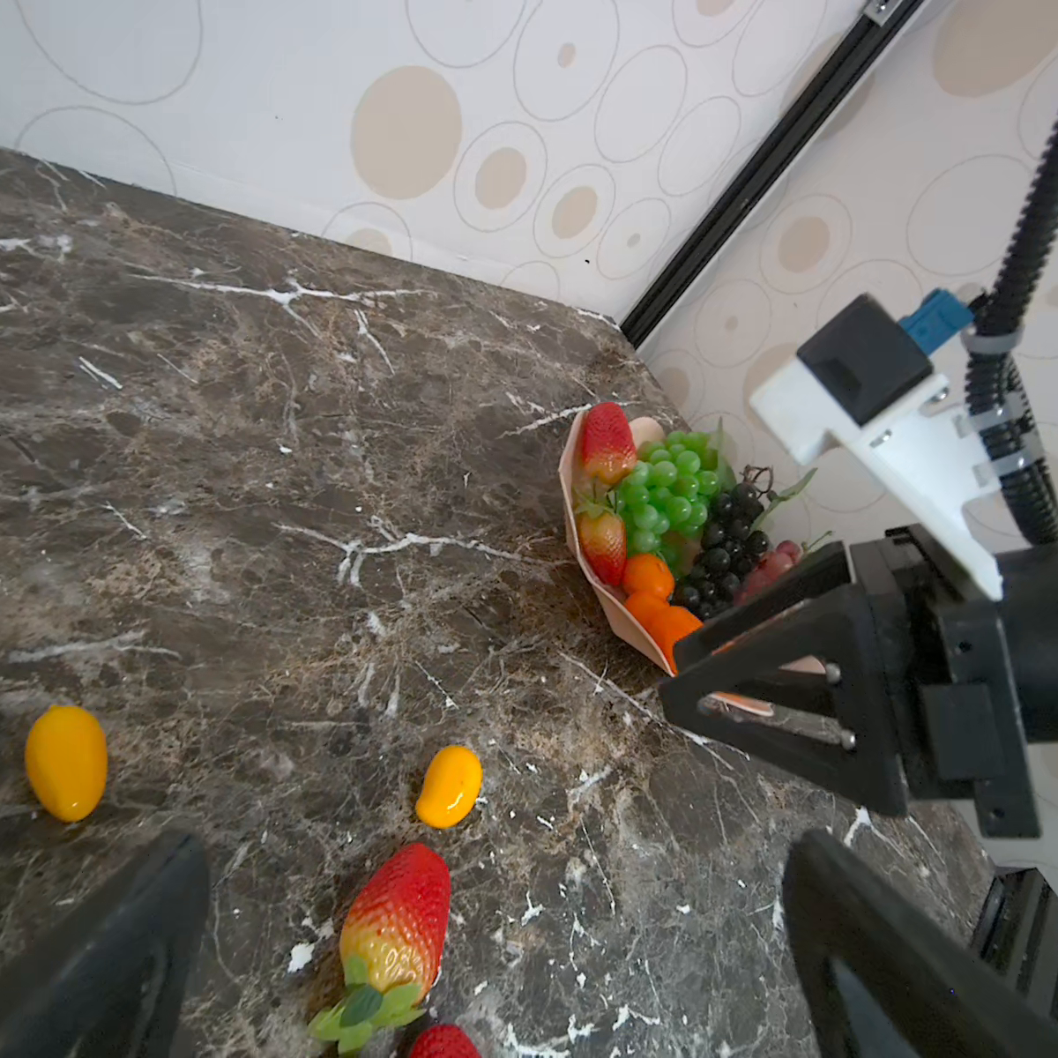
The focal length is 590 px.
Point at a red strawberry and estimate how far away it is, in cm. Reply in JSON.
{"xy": [398, 916], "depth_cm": 23.0}
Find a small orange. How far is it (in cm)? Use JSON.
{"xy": [644, 570], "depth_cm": 45.2}
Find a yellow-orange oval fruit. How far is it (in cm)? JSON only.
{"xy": [69, 743], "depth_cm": 21.1}
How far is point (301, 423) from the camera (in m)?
0.394
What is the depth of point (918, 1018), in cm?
6.6
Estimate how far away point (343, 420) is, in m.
0.417
